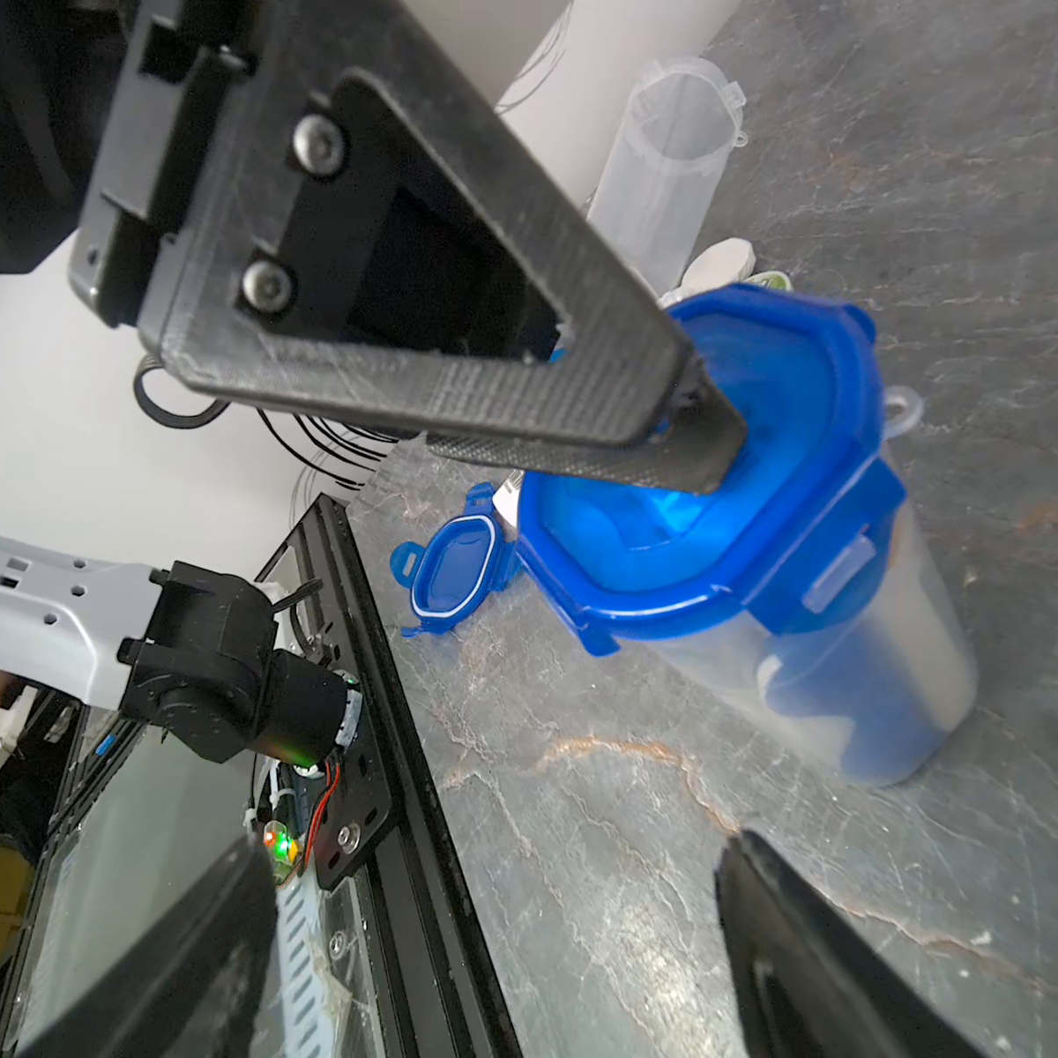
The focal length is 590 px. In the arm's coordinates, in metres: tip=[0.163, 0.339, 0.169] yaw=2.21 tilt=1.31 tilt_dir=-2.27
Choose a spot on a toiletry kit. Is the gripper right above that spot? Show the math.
Toiletry kit: at (857, 724)
Going straight down, the gripper lands at: (841, 994)
Gap right in the image ≈ 0.041 m
Gap up in the image ≈ 0.047 m
Image right, in the arm's axes = (cos(yaw), sin(yaw)) = (cos(2.21), sin(2.21)) = (-0.597, 0.803)
Image up, in the arm's axes = (-sin(yaw), cos(yaw)) = (-0.803, -0.597)
Move = gap right · image right + gap up · image up = 0.041 · (-0.597, 0.803) + 0.047 · (-0.803, -0.597) = (-0.062, 0.005) m
Target = tip + move = (0.163, 0.339) + (-0.062, 0.005) = (0.101, 0.344) m
Length of the move = √((-0.062)² + 0.005²) = 0.062 m
Lined up (within 0.02 m)? 0.062 ≥ 0.02, so no
